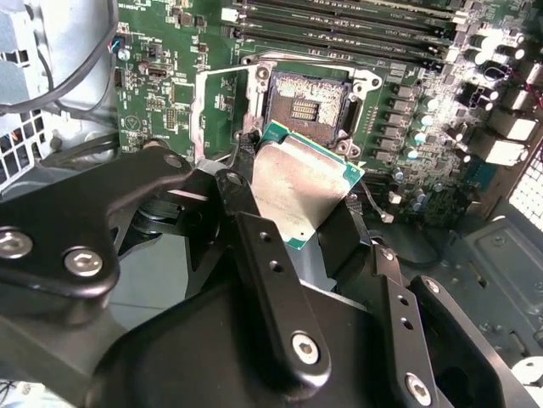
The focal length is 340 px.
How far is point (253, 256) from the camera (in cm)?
7.9
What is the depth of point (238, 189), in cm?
11.1
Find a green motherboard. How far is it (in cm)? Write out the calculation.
Location: (391, 84)
Edges: (119, 113), (503, 113)
Apparent size = 503 - 119 = 384 px
True size ≈ 29.0 cm
Depth = focal length * true size / apparent size = 340 * 29.0 / 384 = 25.7 cm
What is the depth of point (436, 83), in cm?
24.6
